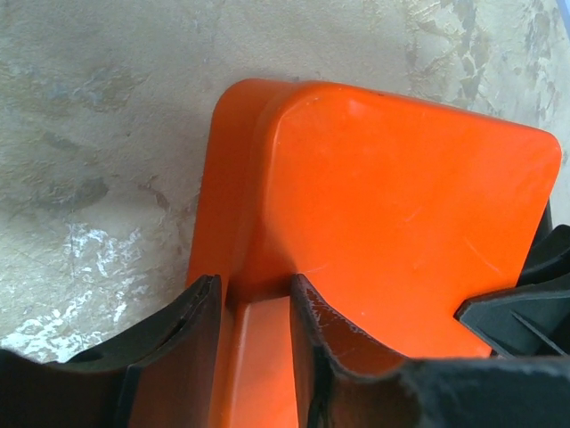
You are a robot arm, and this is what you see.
Tell me how far it is between the surface at x=262, y=402 and the surface at x=128, y=223. Use mm.
=> 95 mm
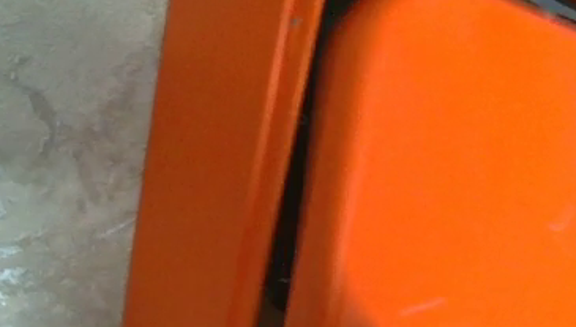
Tell me how far it is between the surface at x=349, y=147 and the surface at x=412, y=277. Use mm.
=> 34 mm
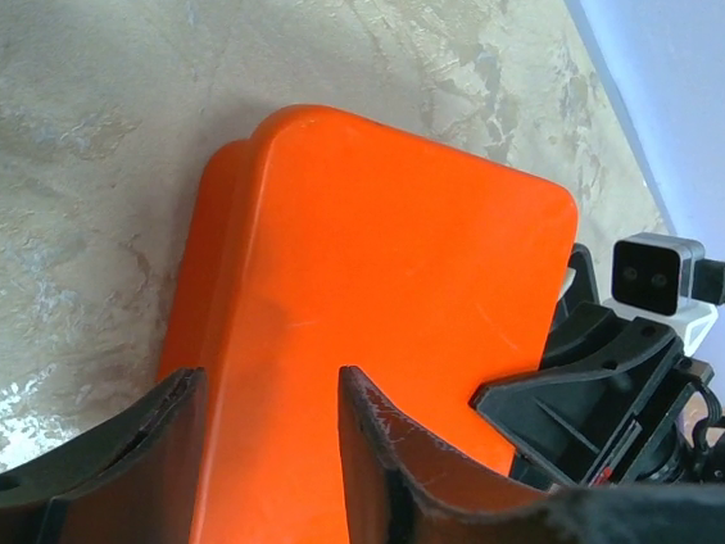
Tell me how far it is between the surface at x=429, y=185 and the surface at x=155, y=520. Use mm.
=> 158 mm
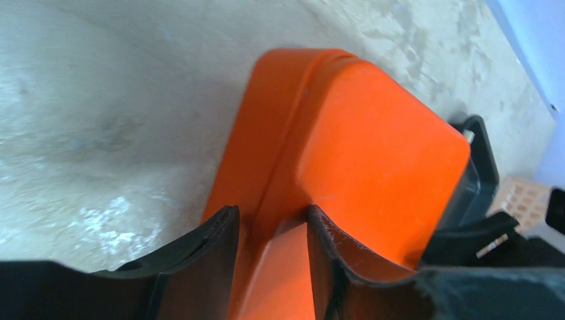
Tell me how far it is between the surface at x=503, y=35 and the surface at x=206, y=290. Use mm.
=> 473 mm
